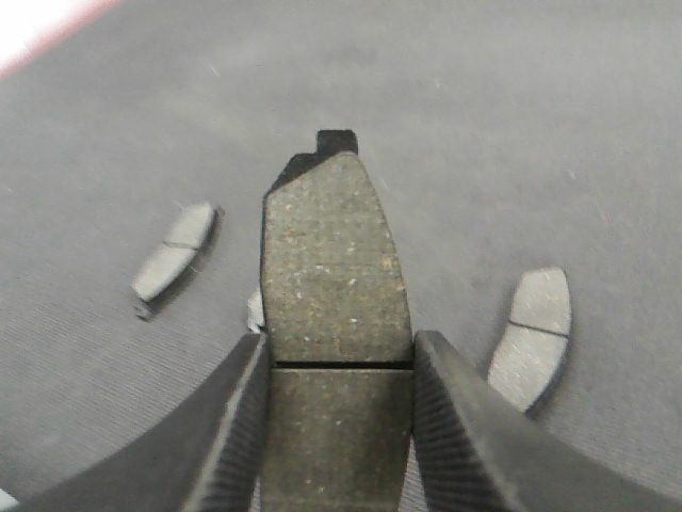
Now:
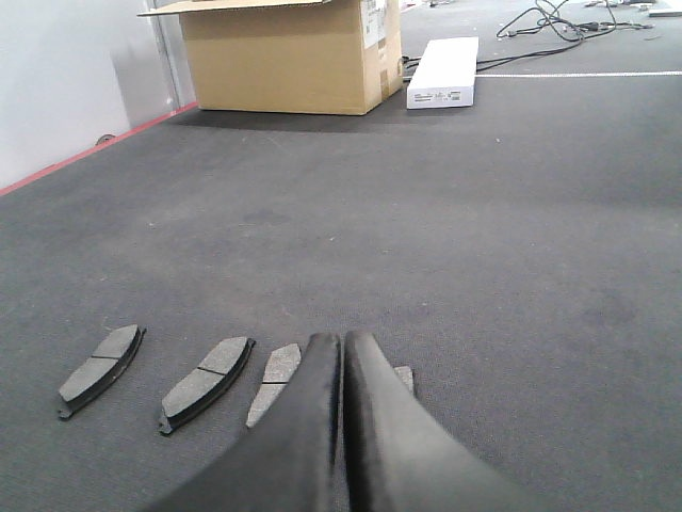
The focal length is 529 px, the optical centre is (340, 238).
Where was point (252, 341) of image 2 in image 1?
hidden
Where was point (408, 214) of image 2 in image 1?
[540, 44]
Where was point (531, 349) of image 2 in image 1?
out of view
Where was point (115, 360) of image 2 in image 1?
[192, 249]
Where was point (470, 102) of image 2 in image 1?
out of view
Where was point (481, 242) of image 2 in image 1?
[648, 81]
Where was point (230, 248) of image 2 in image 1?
[311, 100]
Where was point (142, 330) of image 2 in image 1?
[219, 211]
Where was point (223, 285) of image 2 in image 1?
[306, 151]
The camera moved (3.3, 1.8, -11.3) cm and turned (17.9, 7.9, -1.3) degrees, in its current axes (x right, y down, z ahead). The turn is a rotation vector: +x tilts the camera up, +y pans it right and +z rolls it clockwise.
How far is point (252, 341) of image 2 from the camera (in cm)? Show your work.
Same point in image 1: hidden, so can't triangulate
Depth ≈ 49.7 cm
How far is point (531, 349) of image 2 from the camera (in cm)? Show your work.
Same point in image 1: out of view, so can't triangulate
Depth ≈ 45.6 cm
